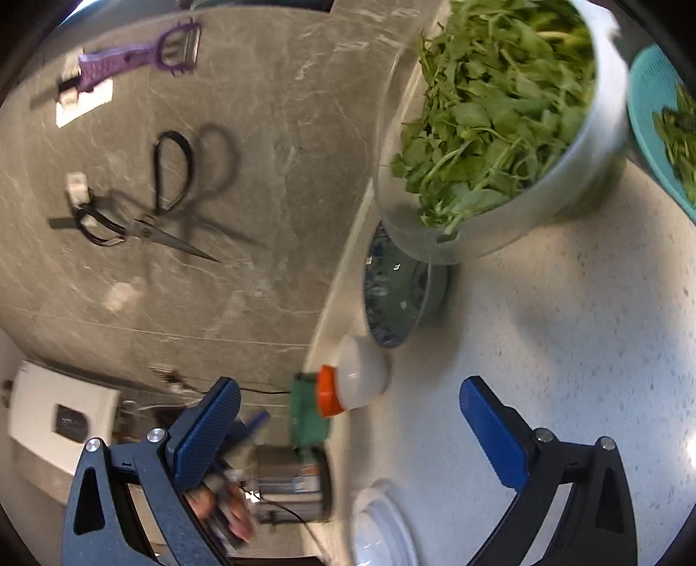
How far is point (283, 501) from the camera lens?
51.6 centimetres

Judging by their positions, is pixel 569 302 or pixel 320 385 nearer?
pixel 569 302

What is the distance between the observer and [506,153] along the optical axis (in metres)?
0.104

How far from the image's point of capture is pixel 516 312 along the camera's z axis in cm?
16.3

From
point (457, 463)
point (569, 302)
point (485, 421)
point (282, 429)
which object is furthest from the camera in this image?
point (282, 429)

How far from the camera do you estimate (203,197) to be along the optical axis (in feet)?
1.002

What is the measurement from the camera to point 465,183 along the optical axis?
14.1 centimetres

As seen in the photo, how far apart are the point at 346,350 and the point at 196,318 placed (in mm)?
337

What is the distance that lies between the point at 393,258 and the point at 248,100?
0.259 metres

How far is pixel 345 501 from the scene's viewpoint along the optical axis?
46.7cm

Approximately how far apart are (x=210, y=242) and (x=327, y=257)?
7.52 inches

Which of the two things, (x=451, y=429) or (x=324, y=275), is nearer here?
(x=451, y=429)

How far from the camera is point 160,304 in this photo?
1.497ft

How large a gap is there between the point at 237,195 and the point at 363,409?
393mm

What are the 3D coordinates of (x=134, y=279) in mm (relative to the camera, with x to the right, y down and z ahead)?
(-409, -37, 394)

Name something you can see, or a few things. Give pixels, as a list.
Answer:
- teal colander [650,93]

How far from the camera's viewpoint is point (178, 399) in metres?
0.796

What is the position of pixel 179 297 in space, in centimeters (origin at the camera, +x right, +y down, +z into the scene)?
(-32.9, -0.4, 45.1)
